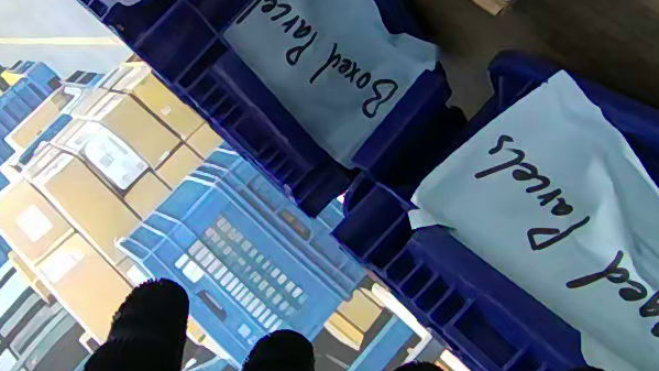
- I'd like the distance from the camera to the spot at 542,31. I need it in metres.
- Roughly 0.311m
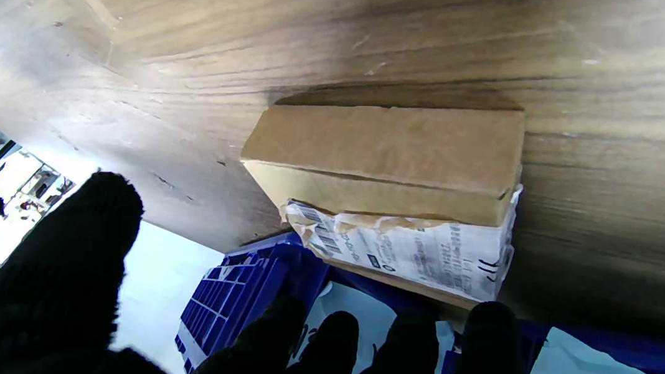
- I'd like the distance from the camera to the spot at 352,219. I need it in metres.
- Roughly 0.147m
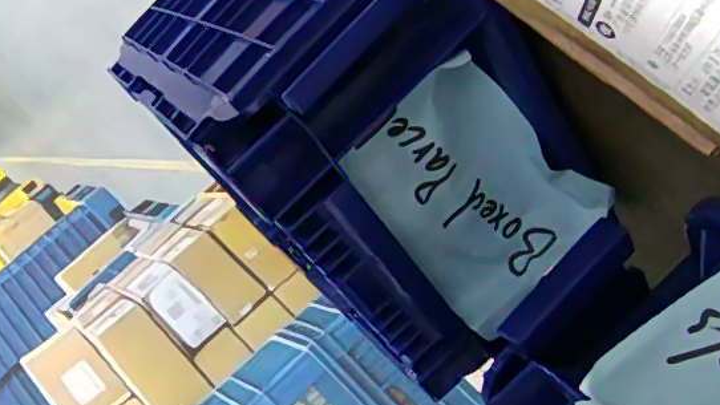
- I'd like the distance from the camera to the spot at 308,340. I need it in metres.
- Roughly 0.569m
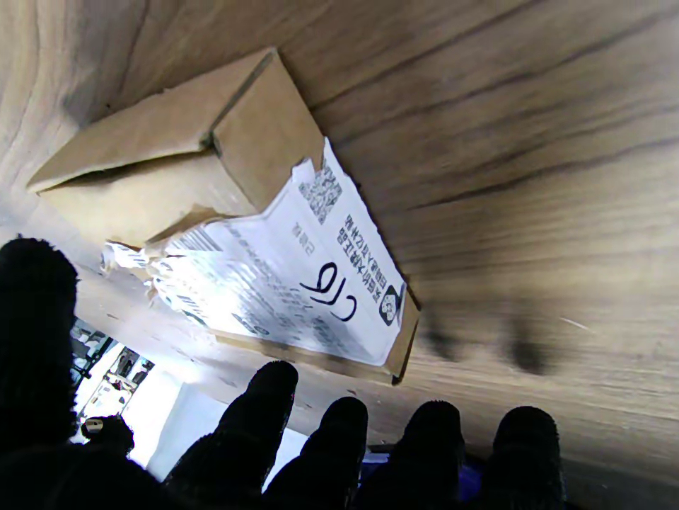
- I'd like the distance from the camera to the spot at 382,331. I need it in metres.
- Roughly 0.114m
